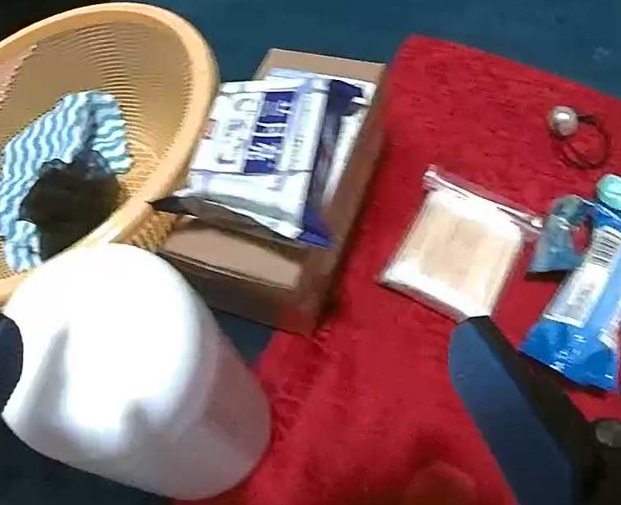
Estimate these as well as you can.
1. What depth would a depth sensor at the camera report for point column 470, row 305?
30.5 cm
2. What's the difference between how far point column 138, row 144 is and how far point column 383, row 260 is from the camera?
7.6 cm
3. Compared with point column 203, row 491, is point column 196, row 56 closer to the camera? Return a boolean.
false
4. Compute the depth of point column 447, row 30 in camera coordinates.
45.3 cm
